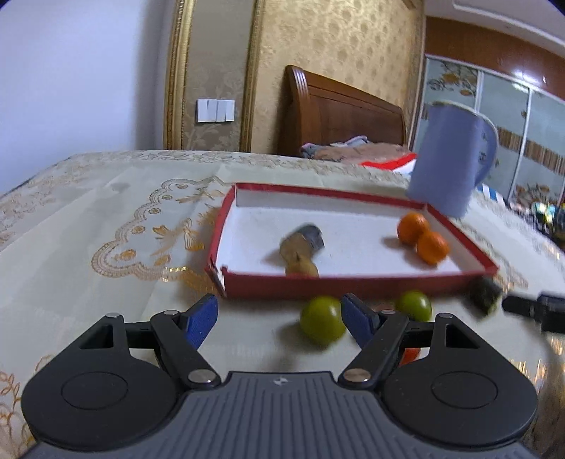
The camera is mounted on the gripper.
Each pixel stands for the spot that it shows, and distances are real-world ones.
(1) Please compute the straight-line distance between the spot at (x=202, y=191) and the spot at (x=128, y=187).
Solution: about 13.7 cm
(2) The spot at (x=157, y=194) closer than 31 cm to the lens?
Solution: no
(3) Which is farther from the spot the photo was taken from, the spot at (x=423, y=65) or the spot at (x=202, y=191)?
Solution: the spot at (x=423, y=65)
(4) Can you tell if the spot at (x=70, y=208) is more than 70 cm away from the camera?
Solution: no
